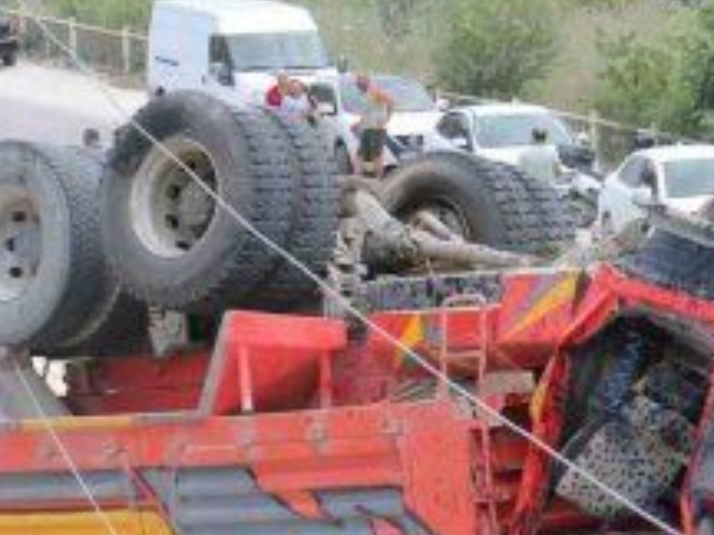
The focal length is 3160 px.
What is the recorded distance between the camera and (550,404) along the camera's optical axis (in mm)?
11700

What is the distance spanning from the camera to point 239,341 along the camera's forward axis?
490 inches

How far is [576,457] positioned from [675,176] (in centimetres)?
1877

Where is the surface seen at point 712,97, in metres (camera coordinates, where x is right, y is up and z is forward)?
(4.36, 2.10, 38.74)

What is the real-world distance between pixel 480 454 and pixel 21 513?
2.82 metres

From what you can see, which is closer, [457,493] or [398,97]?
[457,493]

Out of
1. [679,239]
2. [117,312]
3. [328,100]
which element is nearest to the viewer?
[679,239]

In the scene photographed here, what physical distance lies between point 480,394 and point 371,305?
113 centimetres

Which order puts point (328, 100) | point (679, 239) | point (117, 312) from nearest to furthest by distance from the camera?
1. point (679, 239)
2. point (117, 312)
3. point (328, 100)

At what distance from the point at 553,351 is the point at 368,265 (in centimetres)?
172

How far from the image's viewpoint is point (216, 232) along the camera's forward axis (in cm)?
1260

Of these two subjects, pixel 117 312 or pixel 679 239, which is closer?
pixel 679 239

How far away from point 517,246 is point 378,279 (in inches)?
39.9

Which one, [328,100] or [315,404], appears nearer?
[315,404]

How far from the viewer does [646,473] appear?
1146 cm

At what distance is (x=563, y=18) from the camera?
48.3m

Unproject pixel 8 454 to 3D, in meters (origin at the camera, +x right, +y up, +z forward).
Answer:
(-1.48, -0.80, 13.63)

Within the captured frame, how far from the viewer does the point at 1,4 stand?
54.5 meters

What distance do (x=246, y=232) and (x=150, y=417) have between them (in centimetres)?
88

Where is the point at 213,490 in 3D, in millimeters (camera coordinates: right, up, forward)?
(-569, -886, 12624)

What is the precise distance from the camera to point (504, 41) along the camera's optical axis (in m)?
44.6

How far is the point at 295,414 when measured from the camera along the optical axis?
40.2 feet

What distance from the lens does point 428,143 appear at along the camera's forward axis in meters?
36.3
